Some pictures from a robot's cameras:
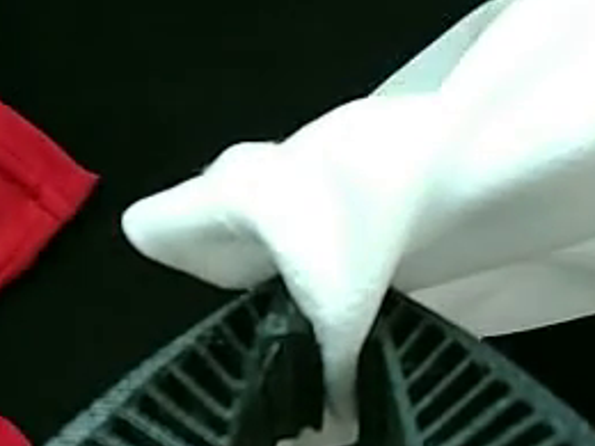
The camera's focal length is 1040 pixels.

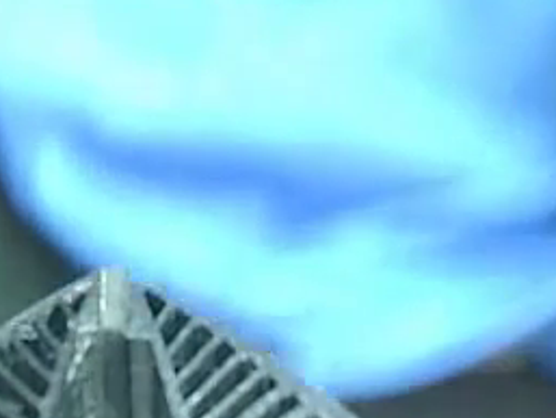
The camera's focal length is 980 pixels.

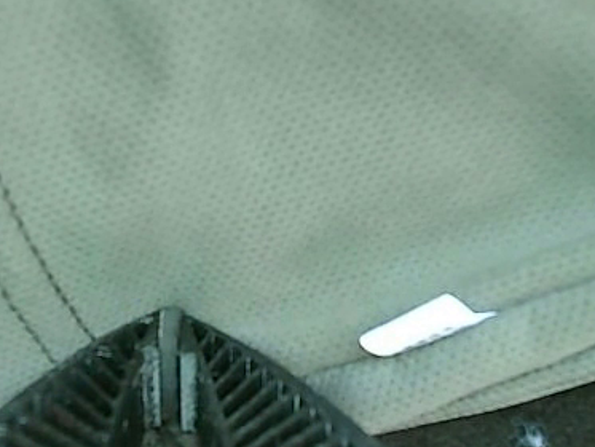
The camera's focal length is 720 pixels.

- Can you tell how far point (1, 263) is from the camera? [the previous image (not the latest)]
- 190 mm
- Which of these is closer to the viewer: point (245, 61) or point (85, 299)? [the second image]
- Point (85, 299)
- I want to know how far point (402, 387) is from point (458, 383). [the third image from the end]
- 6 mm
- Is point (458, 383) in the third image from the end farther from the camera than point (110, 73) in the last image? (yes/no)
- No
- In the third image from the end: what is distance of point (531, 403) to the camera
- 102 mm
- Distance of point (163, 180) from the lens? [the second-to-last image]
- 193 mm
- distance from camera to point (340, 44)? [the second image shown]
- 208 mm
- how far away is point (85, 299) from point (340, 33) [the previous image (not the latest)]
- 106 mm
